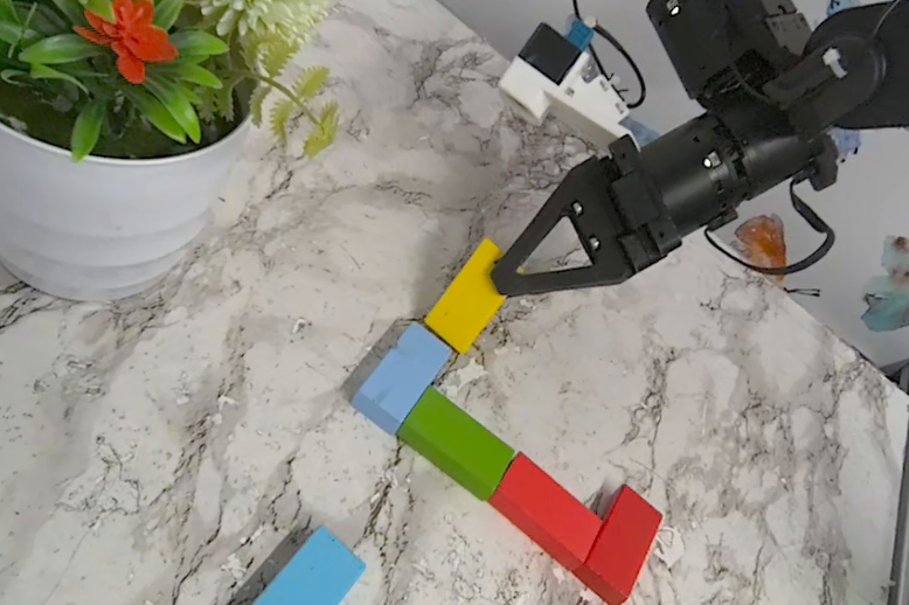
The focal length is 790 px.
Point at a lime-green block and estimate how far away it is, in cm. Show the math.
Location: (443, 431)
Edges: (411, 410), (503, 477)
Span in pixels = √((503 − 411)² + (477 − 410)²) = 114 px
True span ≈ 6.0 cm
Distance from the camera = focal length × true span ÷ span in pixels = 790 × 6.0 ÷ 114 = 41.6 cm
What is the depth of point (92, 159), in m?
0.300
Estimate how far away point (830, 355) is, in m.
0.667
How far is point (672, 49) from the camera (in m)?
0.440
